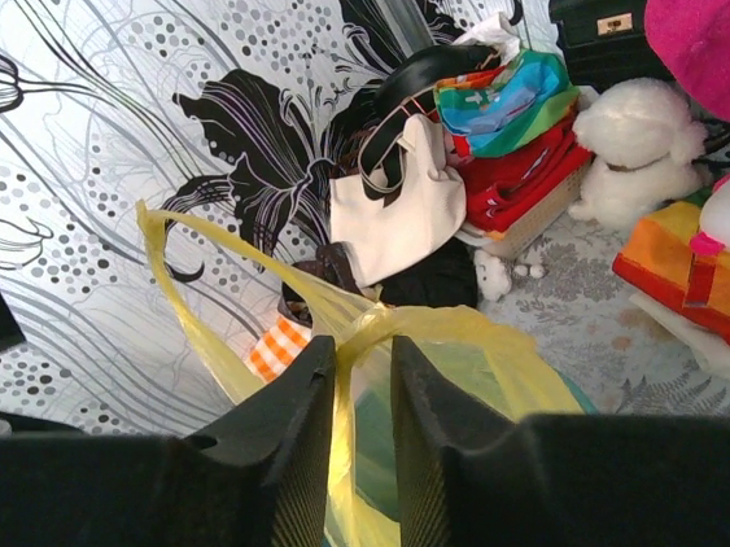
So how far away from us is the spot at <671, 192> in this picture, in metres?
0.672
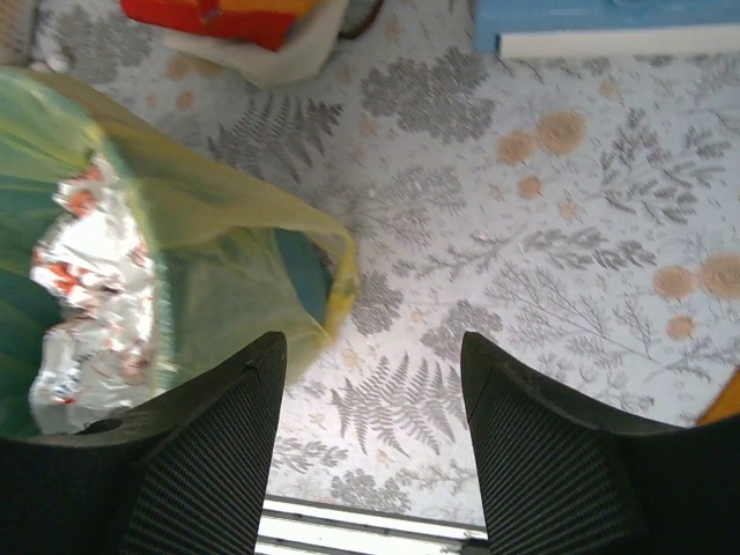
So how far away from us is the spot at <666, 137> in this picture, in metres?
0.371
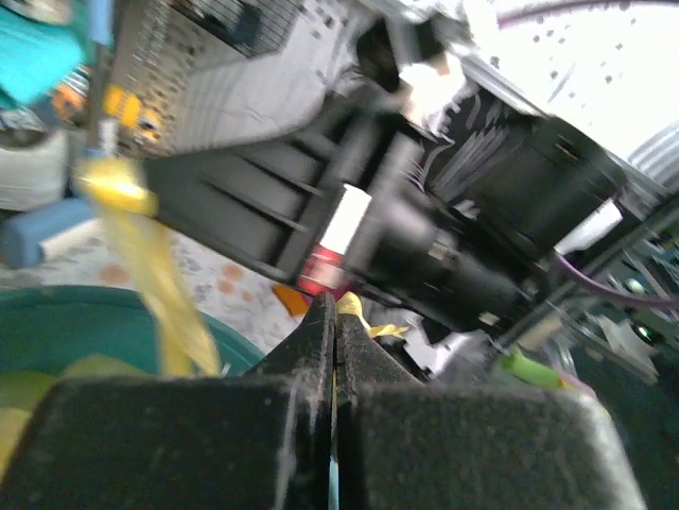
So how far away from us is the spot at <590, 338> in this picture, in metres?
1.314
